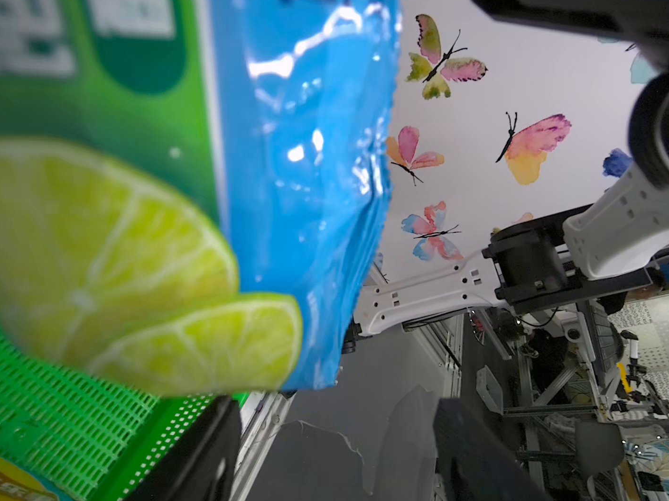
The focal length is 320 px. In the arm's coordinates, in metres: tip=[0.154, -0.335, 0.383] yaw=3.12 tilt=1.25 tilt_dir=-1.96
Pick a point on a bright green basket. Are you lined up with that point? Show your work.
Bright green basket: pixel (81, 429)
Where the gripper would land if lowered straight down: (50, 456)
Gap right in the picture ≈ 0.016 m
Gap up in the picture ≈ 0.021 m
Picture right, in the arm's axes = (cos(yaw), sin(yaw)) = (cos(3.12), sin(3.12)) = (-1.000, 0.022)
Picture up, in the arm's axes = (-sin(yaw), cos(yaw)) = (-0.022, -1.000)
Move = gap right × picture right + gap up × picture up = 0.016 × (-1.000, 0.022) + 0.021 × (-0.022, -1.000) = (-0.016, -0.021) m
Target = tip + move = (0.154, -0.335) + (-0.016, -0.021) = (0.138, -0.356) m
Length of the move = √((-0.016)² + (-0.021)²) = 0.026 m
Lined up (within 0.02 m)? 0.026 ≥ 0.02, so no
